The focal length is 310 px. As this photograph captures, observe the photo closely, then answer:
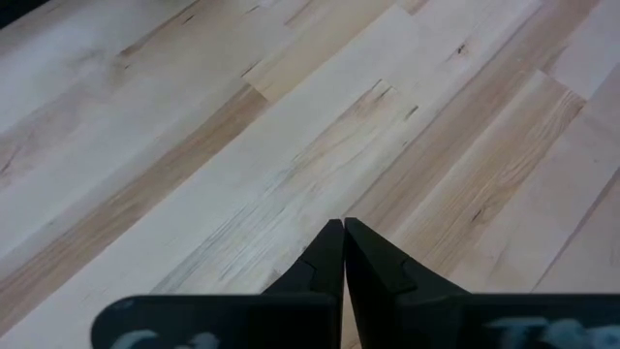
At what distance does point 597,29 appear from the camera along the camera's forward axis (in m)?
0.274

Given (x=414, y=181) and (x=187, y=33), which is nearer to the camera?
(x=414, y=181)

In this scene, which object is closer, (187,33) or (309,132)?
(309,132)

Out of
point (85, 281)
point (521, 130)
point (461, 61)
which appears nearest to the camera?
point (85, 281)

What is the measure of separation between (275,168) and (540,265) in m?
0.192

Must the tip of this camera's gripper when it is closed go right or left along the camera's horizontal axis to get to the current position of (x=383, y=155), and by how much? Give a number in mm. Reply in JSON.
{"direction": "right", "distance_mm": 43}

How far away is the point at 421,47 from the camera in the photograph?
0.269 metres

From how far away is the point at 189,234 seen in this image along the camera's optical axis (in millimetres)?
215

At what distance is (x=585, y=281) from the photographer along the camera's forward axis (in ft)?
0.665

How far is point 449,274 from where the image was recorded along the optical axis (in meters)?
0.205

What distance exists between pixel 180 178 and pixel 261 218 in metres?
0.067

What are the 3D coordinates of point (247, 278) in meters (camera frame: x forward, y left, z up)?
(0.205, 0.043, -0.066)

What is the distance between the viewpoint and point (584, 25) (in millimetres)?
275

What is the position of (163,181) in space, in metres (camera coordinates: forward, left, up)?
(0.228, 0.109, -0.003)

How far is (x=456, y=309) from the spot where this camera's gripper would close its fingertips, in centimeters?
7.2

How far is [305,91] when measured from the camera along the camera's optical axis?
254 mm

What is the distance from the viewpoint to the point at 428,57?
265 millimetres

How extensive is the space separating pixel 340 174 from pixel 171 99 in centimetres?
14.9

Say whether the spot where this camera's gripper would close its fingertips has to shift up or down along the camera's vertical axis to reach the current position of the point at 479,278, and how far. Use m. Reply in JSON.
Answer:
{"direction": "down", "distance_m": 0.047}

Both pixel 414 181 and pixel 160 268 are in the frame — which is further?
pixel 414 181

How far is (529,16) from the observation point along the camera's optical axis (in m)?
0.280

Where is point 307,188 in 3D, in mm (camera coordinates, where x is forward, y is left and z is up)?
(226, 4, -7)

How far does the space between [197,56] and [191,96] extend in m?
0.040

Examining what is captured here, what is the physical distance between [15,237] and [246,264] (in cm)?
16.3

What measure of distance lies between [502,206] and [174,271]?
0.230 meters

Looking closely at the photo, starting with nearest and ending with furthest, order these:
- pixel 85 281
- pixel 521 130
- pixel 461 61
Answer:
pixel 85 281, pixel 521 130, pixel 461 61

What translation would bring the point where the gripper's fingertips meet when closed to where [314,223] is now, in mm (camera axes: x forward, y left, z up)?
(108, 9, -12)
